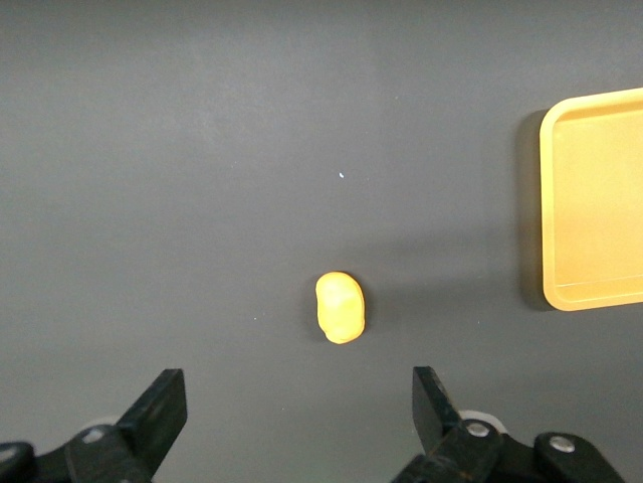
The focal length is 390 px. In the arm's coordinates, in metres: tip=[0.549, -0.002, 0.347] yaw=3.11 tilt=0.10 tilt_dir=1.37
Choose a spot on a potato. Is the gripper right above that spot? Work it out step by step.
Potato: pixel (340, 307)
Spot straight below the gripper: (321, 243)
Gap right in the image ≈ 0.022 m
Gap up in the image ≈ -0.070 m
Image right, in the arm's axes = (cos(yaw), sin(yaw)) = (cos(3.11), sin(3.11)) = (-1.000, 0.032)
Image up, in the arm's axes = (-sin(yaw), cos(yaw)) = (-0.032, -1.000)
Move = gap right · image right + gap up · image up = 0.022 · (-1.000, 0.032) + (-0.070) · (-0.032, -1.000) = (-0.020, 0.071) m
Target = tip + move = (0.549, -0.002) + (-0.020, 0.071) = (0.529, 0.069) m
Length of the move = √((-0.020)² + 0.071²) = 0.074 m
Lined up (within 0.02 m)? 0.074 ≥ 0.02, so no
